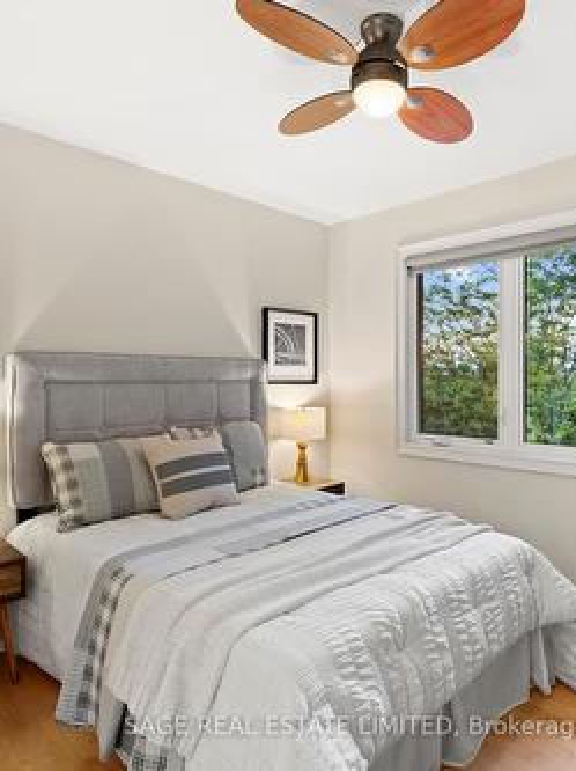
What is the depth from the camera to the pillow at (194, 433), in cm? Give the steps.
Edge pixels: (165, 432), (216, 432)
Real size parallel to the image plane ≈ 27.1 cm
Size in pixels = 216 − 165 = 51 px
Focal length ≈ 560 px
Depth = focal length × real size / size in pixels = 560 × 27.1 / 51 = 297.6 cm
